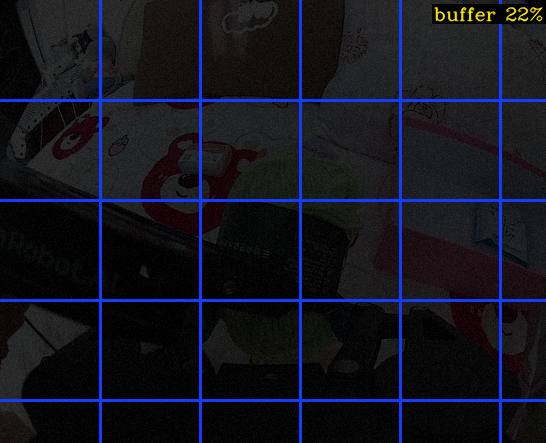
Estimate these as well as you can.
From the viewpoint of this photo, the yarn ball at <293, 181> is 10 centimetres away.
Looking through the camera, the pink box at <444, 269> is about 24 centimetres away.
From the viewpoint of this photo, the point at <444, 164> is 34 centimetres away.
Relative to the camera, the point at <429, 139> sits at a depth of 31 centimetres.
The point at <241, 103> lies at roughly 55 centimetres from the camera.
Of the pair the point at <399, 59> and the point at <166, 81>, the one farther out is the point at <166, 81>.
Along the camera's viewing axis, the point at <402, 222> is 34 centimetres out.
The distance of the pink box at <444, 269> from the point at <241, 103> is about 55 centimetres.
